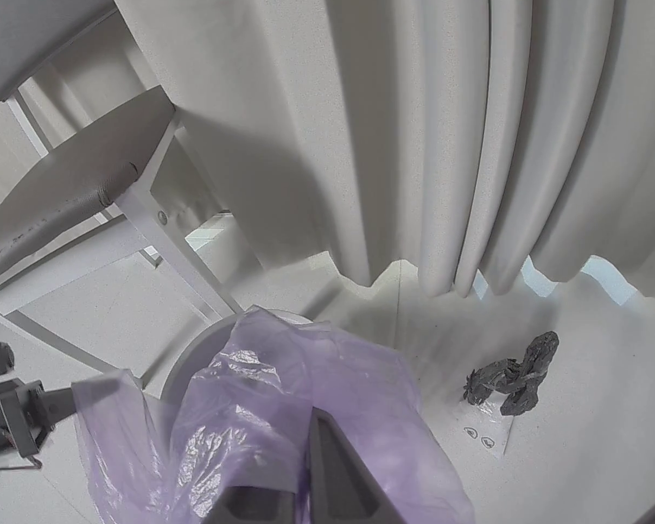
### Estimate the camera's range to pixel 446,25. (Unit: m) No need to be exact.
0.19

### Quick one: depth of pixel 234,19, in m? No need to be exact.
0.27

### How far would I have to move to get from pixel 188,82 to pixel 447,174 in a straight line, in m? No need to be exact.
0.35

### Compute the depth of pixel 59,259 in camera coordinates. (Unit: m) No need to be exact.
0.22

